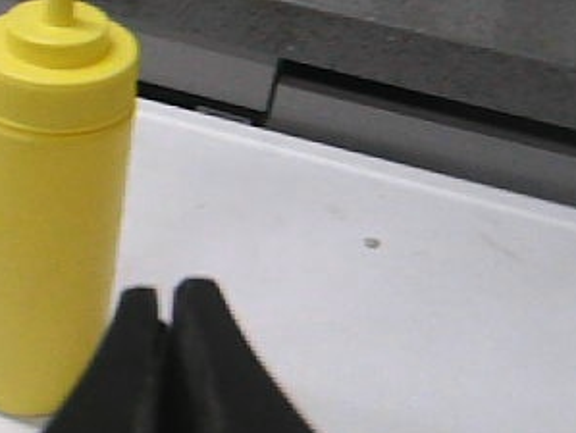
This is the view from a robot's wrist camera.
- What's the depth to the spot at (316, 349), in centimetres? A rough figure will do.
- It's roughly 48 cm from the lens.
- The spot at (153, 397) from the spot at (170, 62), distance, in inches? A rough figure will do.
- It's about 22 in.
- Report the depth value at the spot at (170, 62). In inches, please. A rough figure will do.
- 24 in, roughly.
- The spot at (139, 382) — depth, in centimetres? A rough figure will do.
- 9 cm.
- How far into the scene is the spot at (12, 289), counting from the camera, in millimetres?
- Close to 364 mm.
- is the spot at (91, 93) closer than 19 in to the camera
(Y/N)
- Y
